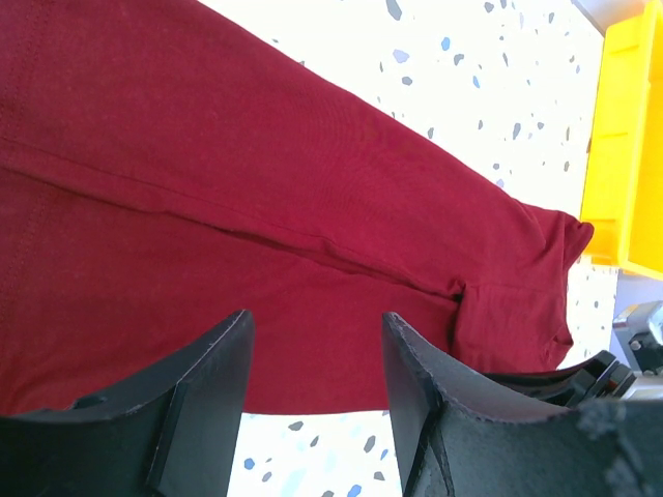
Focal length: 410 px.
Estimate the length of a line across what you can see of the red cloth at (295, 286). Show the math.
True size ≈ 24.8 cm
Edges: (295, 62), (295, 411)
Size in the image = 411 − 62 = 349 px
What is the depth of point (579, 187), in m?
0.584
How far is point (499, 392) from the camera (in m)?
0.076
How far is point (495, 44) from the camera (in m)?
0.428
